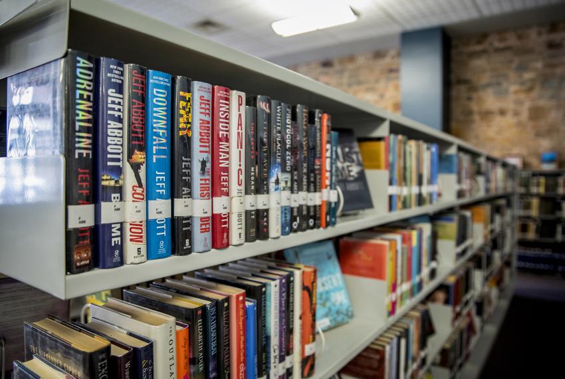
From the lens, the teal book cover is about forty-nine inches away.
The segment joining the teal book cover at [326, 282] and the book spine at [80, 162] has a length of thirty-one inches.
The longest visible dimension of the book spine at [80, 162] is nine inches.
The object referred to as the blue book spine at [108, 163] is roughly nine inches long.
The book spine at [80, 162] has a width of one inch.
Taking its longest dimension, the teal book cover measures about eight inches.
